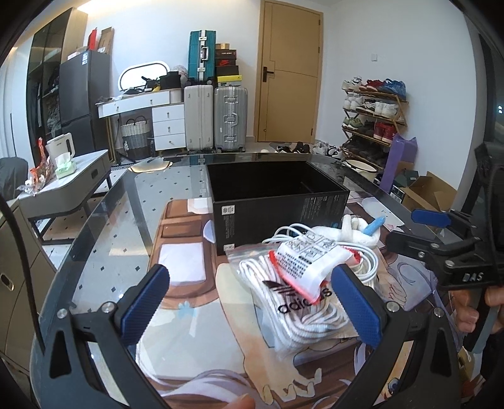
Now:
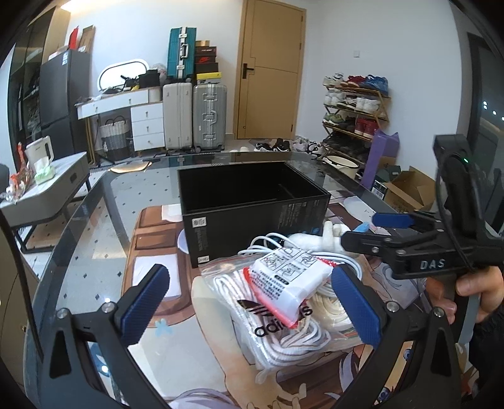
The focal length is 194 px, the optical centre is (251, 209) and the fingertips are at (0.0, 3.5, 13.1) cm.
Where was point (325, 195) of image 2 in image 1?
[345, 191]
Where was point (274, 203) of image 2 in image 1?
[297, 195]
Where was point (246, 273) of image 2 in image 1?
[272, 256]
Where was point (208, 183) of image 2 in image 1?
[234, 178]
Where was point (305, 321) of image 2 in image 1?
[325, 302]
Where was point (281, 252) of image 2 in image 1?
[304, 237]
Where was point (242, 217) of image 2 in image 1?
[268, 206]
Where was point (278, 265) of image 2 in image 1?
[302, 248]
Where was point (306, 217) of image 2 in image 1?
[326, 211]
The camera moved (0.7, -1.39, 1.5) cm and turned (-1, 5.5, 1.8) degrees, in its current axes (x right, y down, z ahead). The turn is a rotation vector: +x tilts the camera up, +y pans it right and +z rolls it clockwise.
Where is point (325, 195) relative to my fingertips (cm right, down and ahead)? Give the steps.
In image 1: (345, 191)
Lens distortion: small
Without the rotation = (345, 191) rotated by (1, -5.5, -1.8) degrees = (322, 186)
Parallax in y = 186 − 195 = -9 px, too small to triangulate
Depth ≈ 22.7 cm
Right of the camera ≈ 9.2 cm
Down from the camera ≈ -1.7 cm
From the fingertips = (right, down, depth) − fingertips = (9.2, -1.7, 22.7) − (0.0, 3.5, 13.1) = (9.2, -5.2, 9.6) cm
Is that point where the fingertips would close? no
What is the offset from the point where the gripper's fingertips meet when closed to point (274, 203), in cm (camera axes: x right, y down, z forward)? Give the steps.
In image 1: (297, 195)
Lens distortion: small
Without the rotation = (297, 195) rotated by (1, -5.5, -1.8) degrees = (277, 191)
Parallax in y = 191 − 203 = -12 px
Pixels from centre = 191 − 209 = -18 px
Depth = (focal length × move down − pixels from centre × move ahead) / parallax = (194 × (-1.39) − (-18) × 1.5) / (-12) = (-269.66 − (-27)) / (-12) = -242.66 / (-12) = 20.2 cm
Right of the camera = (x − centre x) × depth / focal length = (274 − 251) × 20.2 / 194 = 2.4 cm
Down from the camera = (y − centre y) × depth / focal length = (203 − 209) × 20.2 / 194 = -0.6 cm
From the fingertips = (right, down, depth) − fingertips = (2.4, -0.6, 20.2) − (0.0, 3.5, 13.1) = (2.4, -4.1, 7.1) cm
Is that point where the fingertips would close? no
